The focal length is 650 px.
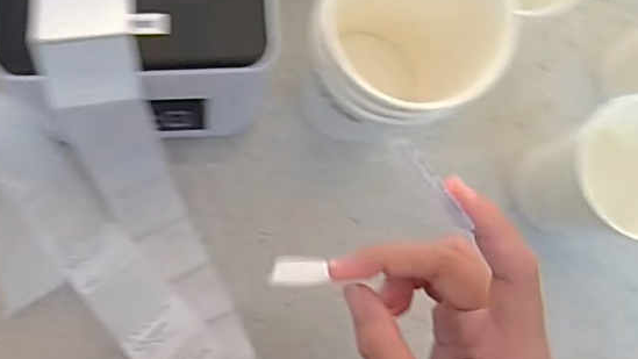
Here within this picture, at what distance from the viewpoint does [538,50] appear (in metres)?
0.46

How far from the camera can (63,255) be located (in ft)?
1.22

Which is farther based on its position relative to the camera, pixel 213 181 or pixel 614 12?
pixel 614 12

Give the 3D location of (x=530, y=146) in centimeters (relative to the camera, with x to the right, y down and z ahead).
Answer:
(13.9, -2.2, 45.5)

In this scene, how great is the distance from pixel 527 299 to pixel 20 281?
11.10 inches

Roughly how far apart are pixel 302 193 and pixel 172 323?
0.12m

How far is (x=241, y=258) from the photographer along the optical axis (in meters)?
0.41

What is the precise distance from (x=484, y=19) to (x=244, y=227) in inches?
7.26

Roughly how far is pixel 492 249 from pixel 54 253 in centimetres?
25.7

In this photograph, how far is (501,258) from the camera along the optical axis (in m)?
0.24

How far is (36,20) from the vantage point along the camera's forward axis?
0.899 ft

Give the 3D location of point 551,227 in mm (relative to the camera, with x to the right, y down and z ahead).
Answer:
(150, 31, 448)

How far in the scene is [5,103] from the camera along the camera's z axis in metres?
0.35

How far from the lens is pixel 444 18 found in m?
0.35

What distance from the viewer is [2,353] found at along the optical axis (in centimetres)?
37.4

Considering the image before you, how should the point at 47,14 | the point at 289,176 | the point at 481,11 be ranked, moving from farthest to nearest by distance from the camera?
1. the point at 289,176
2. the point at 481,11
3. the point at 47,14

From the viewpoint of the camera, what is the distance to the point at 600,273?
0.45m

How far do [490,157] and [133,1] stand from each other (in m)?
0.27

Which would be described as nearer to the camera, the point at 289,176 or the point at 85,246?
the point at 85,246

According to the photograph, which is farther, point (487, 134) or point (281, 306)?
point (487, 134)

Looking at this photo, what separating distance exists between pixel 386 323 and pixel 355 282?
0.78 inches

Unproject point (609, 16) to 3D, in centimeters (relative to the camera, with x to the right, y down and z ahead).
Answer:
(19.9, -11.3, 48.1)

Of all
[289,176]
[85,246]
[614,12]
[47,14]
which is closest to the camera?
[47,14]
